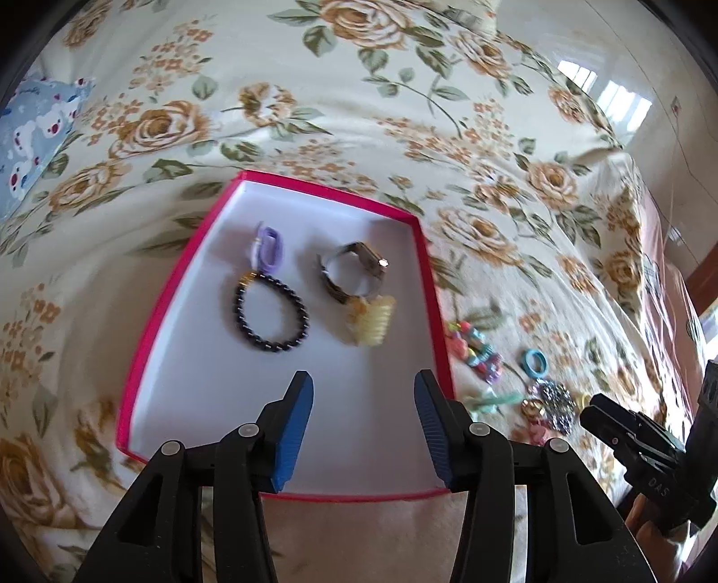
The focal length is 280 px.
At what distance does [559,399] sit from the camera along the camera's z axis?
9.37 inches

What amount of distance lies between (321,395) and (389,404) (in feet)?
0.165

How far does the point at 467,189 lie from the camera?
1.456 feet

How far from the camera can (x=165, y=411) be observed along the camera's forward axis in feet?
0.443

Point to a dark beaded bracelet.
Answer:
(269, 314)

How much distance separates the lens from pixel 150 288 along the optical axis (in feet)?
0.577

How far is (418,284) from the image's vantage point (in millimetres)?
268

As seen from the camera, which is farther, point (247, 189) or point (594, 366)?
point (594, 366)

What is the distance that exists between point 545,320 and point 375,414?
0.269 metres

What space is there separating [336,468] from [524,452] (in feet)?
0.415

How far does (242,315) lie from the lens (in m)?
0.191

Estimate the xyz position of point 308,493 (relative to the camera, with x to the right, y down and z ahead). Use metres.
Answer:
(-0.034, 0.116, 0.141)

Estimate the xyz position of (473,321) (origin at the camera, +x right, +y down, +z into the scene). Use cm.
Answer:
(11.5, 1.5, 27.3)

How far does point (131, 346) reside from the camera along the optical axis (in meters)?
0.147

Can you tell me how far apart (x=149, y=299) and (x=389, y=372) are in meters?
0.202

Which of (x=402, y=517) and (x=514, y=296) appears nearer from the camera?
(x=402, y=517)

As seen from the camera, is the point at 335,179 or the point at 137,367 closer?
the point at 137,367

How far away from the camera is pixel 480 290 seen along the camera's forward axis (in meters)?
0.304
